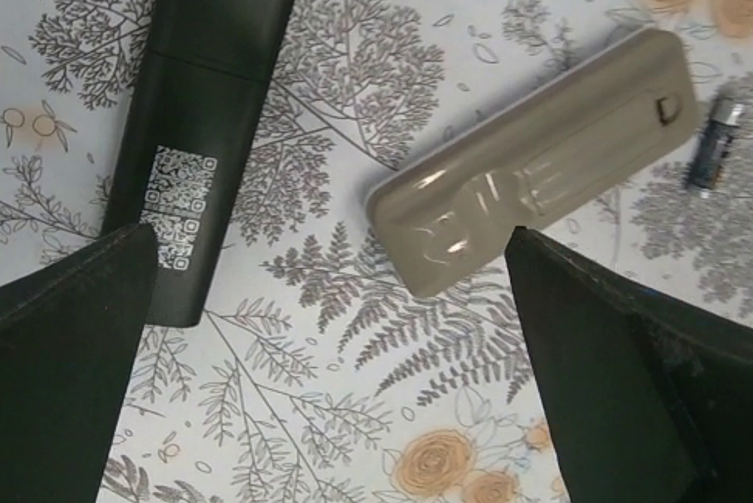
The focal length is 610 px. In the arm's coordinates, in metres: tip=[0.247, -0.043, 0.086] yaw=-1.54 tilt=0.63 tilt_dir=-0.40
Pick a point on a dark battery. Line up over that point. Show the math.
Dark battery: at (718, 136)
Where the gripper would land: (276, 162)
Error right in the picture ≈ 0.183 m
Error up in the picture ≈ -0.001 m
Picture right, in the arm's axes = (cos(yaw), sin(yaw)) = (cos(-1.54), sin(-1.54)) = (0.031, -1.000)
Picture up, in the arm's axes = (-sin(yaw), cos(yaw)) = (1.000, 0.031)
Move = error right × picture right + error up × picture up = 0.183 × (0.031, -1.000) + (-0.001) × (1.000, 0.031) = (0.005, -0.183) m
Target = tip + move = (0.247, -0.043) + (0.005, -0.183) = (0.252, -0.226) m
Distance to move = √(0.005² + (-0.183)²) = 0.183 m
Lined up before the move (within 0.02 m)? 0.183 ≥ 0.02, so no
